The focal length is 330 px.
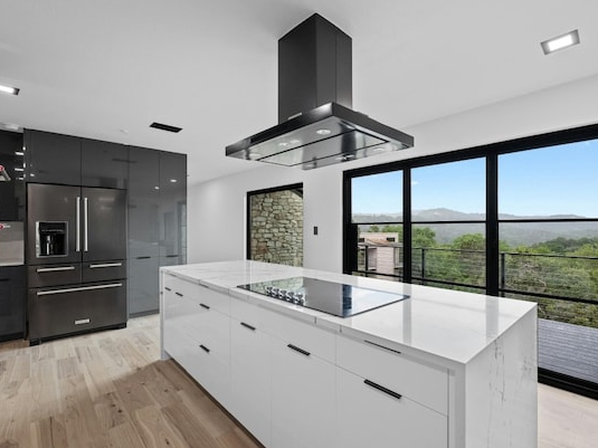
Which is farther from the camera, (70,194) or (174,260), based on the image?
(174,260)

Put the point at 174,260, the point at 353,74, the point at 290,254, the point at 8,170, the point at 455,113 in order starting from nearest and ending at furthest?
the point at 353,74 < the point at 455,113 < the point at 8,170 < the point at 174,260 < the point at 290,254

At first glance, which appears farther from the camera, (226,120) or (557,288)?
(226,120)

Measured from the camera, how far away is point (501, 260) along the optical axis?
2.92 metres

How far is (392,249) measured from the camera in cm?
395

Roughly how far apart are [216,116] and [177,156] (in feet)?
6.04

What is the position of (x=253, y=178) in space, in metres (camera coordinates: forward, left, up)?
(6.13, 0.83, 0.85)

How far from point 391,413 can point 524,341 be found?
0.77m

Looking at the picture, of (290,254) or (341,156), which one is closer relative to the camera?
(341,156)

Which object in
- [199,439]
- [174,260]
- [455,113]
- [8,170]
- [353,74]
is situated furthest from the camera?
[174,260]

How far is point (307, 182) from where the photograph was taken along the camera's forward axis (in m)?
4.83

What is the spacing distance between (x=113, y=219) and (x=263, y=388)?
334 cm

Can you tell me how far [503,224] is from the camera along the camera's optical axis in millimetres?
2898

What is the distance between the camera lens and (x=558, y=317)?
8.72 feet

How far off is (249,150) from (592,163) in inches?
104

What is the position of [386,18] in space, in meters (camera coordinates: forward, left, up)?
(1.78, -0.48, 1.13)

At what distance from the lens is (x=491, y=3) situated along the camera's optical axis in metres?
1.63

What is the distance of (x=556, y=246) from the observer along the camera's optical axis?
264cm

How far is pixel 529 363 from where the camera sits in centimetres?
146

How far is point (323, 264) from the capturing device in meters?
4.54

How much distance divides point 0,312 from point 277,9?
4286 millimetres

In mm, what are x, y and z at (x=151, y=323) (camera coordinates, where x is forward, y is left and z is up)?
(4364, 1914, -1302)

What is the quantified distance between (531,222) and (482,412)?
7.62 feet
